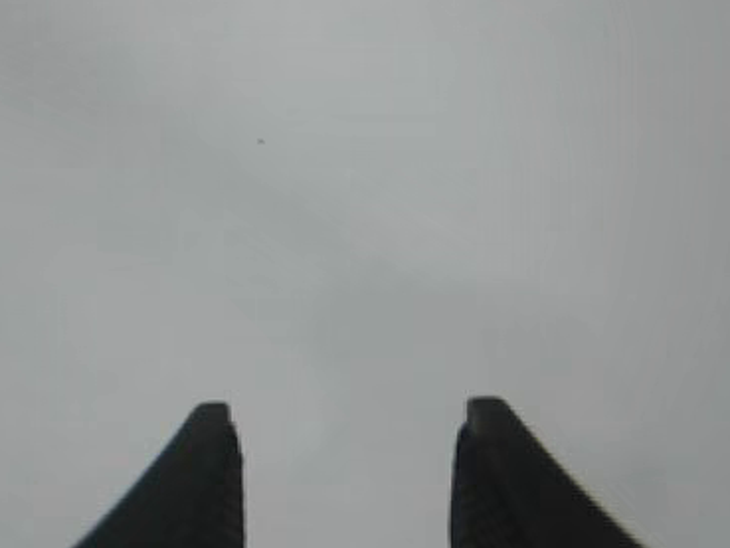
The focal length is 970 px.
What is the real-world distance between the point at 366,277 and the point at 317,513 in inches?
3.41

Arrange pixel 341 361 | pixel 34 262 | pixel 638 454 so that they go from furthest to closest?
pixel 638 454 → pixel 341 361 → pixel 34 262

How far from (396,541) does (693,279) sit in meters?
0.159

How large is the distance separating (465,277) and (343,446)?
77mm

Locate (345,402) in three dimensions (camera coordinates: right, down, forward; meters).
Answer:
(-0.007, 0.046, 0.353)

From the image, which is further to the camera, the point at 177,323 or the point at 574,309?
the point at 574,309

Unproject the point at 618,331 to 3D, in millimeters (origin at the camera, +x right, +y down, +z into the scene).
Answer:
(101, 23, 390)

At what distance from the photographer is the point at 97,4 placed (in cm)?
30.6

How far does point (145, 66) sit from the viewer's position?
31.4 cm

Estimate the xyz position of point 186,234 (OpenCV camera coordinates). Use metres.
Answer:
(-0.060, -0.013, 0.325)

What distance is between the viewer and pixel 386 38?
1.118 feet

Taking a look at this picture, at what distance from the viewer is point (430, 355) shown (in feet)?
1.189

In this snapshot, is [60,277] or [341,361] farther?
[341,361]

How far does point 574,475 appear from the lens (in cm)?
39.2

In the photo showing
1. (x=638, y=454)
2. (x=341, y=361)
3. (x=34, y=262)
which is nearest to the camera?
(x=34, y=262)

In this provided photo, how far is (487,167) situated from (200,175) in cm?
10.8

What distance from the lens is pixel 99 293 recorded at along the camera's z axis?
31.8 cm

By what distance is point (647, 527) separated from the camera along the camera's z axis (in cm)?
40.7

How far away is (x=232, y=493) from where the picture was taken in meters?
0.106

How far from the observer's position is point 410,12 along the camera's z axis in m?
0.342

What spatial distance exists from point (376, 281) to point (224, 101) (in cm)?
8.4

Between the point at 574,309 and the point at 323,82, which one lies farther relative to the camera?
the point at 574,309

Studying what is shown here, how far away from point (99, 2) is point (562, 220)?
0.614 feet
